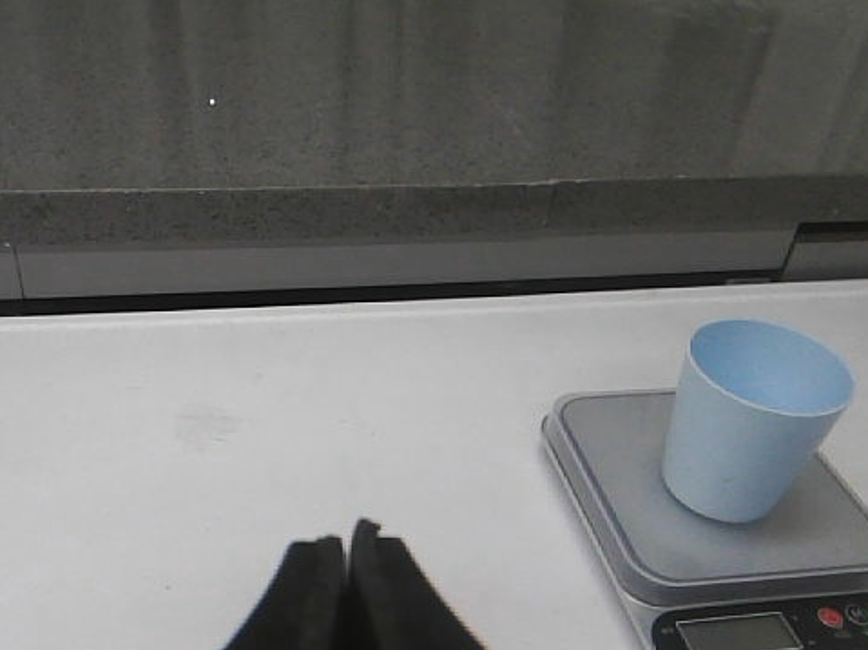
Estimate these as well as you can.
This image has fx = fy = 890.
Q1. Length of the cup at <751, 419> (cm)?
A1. 10.1 cm

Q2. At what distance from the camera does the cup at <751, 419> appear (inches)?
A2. 15.8 in

